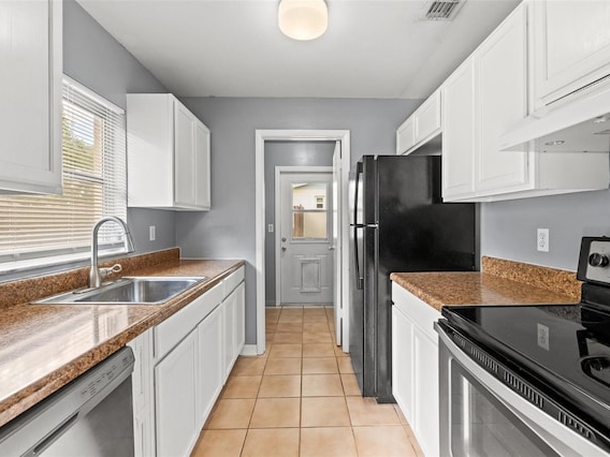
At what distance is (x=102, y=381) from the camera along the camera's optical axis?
100 cm

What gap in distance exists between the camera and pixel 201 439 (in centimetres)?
201

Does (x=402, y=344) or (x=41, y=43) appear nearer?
(x=41, y=43)

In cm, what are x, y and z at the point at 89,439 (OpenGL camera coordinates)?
(-57, -56, -95)

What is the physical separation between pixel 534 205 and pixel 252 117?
7.95 feet

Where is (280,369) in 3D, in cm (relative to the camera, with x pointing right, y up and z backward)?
(-20, -118, -292)

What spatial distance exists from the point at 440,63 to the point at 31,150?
2.54m

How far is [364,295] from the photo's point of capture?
2369mm

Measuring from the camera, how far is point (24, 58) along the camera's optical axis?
108cm

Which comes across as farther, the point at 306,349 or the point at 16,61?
the point at 306,349

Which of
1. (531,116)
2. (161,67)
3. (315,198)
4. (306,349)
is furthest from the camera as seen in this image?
(315,198)

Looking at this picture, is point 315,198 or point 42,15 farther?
point 315,198

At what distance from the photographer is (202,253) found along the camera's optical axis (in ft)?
10.8

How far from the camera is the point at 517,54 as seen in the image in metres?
1.40

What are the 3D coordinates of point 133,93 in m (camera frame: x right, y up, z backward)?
(-1.19, 0.94, -2.47)

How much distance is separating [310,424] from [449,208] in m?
1.62

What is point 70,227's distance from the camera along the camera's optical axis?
188cm

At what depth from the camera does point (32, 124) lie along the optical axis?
1.11 m

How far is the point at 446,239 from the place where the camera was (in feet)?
7.45

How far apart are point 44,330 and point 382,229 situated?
5.82 feet

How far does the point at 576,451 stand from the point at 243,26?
237 cm

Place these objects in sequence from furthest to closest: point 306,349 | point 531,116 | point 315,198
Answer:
point 315,198 → point 306,349 → point 531,116

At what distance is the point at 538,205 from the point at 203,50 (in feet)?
7.53
